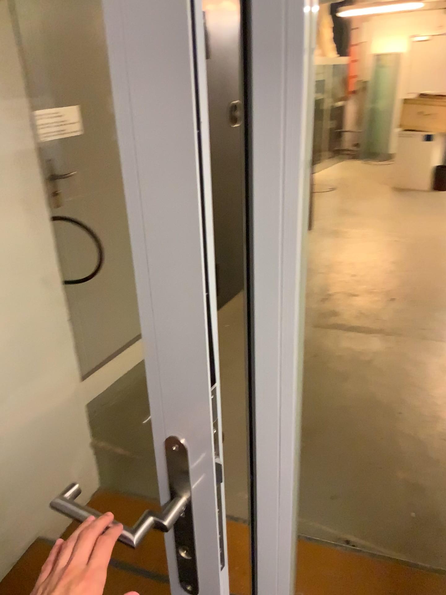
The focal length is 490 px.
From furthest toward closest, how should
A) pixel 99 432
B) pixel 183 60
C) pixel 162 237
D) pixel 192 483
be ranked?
pixel 99 432 > pixel 192 483 > pixel 162 237 > pixel 183 60

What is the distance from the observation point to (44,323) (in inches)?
71.1

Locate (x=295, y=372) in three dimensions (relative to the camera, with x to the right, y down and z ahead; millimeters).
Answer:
(101, 112, 683)

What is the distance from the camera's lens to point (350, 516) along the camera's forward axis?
2.21 meters

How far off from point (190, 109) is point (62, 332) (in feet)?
5.30

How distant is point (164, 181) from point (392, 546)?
2.10 m

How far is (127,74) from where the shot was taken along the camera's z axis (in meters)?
0.46

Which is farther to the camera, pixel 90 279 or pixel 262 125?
pixel 90 279

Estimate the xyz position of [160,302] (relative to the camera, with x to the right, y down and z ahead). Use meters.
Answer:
(-0.07, 0.01, 0.56)

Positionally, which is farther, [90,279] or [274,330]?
[90,279]

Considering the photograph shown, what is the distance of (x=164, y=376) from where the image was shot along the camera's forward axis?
60 cm

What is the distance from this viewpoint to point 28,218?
1674 mm

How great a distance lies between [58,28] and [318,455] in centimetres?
239

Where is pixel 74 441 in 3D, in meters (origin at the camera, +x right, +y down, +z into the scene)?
(-0.62, 0.63, 2.08)

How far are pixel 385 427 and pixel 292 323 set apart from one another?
7.50 ft

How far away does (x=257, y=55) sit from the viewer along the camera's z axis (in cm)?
52

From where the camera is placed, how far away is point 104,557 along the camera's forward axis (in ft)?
1.84

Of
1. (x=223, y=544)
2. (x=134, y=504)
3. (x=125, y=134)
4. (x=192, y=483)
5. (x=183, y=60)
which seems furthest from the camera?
(x=134, y=504)

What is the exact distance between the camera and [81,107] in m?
2.42

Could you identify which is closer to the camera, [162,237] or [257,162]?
[162,237]

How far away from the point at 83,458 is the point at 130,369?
96 cm

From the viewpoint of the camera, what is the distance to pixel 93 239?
263cm

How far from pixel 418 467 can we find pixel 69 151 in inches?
92.2
